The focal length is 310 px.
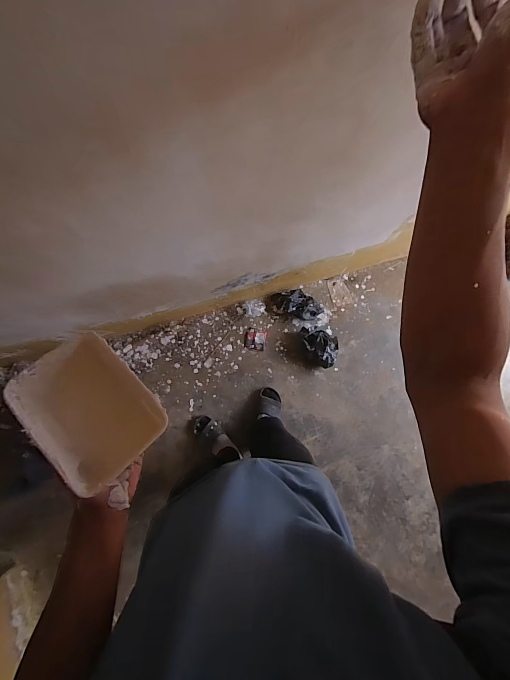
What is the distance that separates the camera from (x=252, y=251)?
878 millimetres

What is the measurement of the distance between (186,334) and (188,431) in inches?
15.98

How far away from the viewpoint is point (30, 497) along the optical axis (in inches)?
51.57

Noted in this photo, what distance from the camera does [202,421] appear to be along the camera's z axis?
50.72 inches

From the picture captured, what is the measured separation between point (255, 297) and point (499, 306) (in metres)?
1.111

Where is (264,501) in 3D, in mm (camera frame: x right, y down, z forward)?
(14, 236, 458)

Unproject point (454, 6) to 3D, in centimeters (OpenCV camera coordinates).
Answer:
(17.6, -29.5, 27.7)

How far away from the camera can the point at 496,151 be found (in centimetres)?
24.7

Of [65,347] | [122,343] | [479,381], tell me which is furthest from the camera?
[122,343]

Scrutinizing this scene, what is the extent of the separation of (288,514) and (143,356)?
1.034 metres

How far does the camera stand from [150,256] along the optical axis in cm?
75.5

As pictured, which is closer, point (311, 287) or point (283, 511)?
point (283, 511)

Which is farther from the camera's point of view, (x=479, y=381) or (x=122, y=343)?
(x=122, y=343)

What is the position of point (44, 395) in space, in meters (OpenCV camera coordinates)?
(-0.264, 0.070, 0.394)

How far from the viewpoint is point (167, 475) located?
133.8 centimetres

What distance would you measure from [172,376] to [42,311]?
21.80 inches

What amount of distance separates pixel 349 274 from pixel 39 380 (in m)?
1.336

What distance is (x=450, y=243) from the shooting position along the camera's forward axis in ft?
0.941

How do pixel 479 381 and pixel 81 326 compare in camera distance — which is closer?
pixel 479 381

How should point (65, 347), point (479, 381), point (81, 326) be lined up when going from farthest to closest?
point (81, 326) > point (65, 347) > point (479, 381)

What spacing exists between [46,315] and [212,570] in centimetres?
90.2

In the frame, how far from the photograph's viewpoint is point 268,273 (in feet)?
3.615

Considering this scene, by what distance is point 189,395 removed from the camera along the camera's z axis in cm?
132.5
